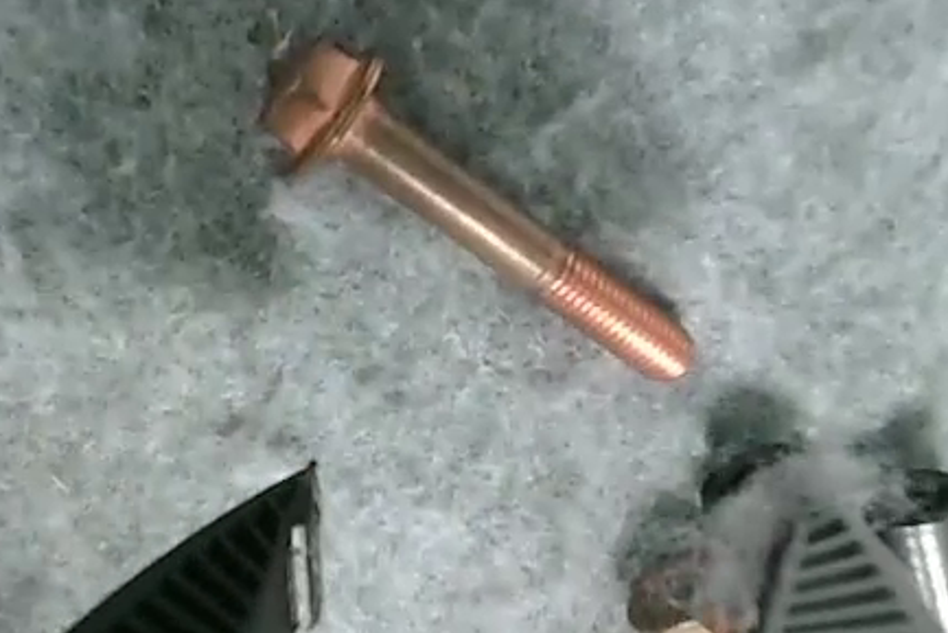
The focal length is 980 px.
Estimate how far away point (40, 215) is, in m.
0.14
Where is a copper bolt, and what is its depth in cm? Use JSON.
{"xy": [325, 114], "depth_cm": 13.4}
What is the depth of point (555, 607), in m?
0.17
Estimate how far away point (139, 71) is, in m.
0.14
